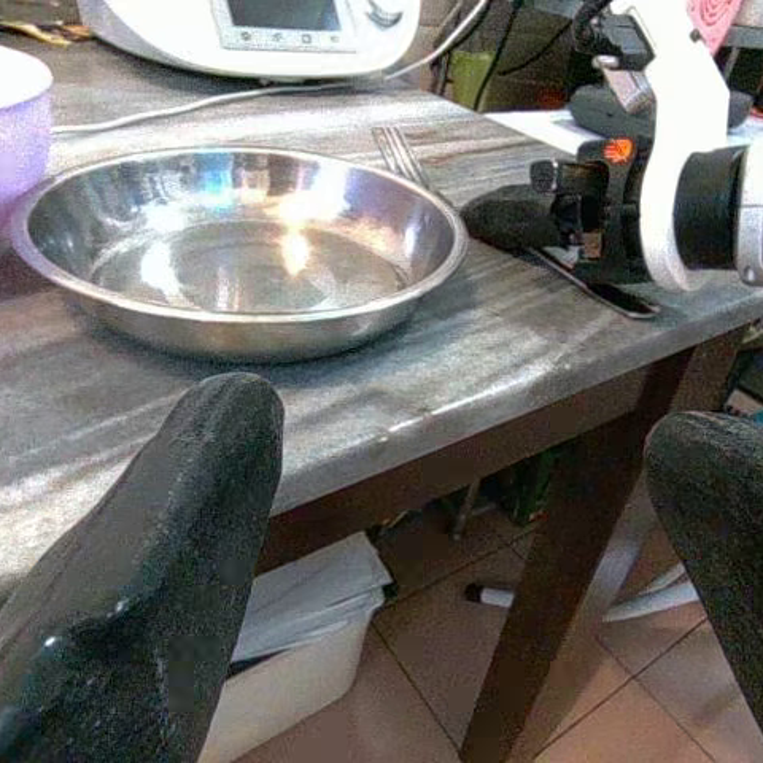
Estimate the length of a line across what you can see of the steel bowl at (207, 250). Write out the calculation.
Physical size ≈ 14.9 cm
Endpoints: (12, 238), (456, 267)
Apparent size = √((456 − 12)² + (267 − 238)²) = 445 px
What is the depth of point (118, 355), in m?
0.215
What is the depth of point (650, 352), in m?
0.264
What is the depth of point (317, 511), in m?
0.216
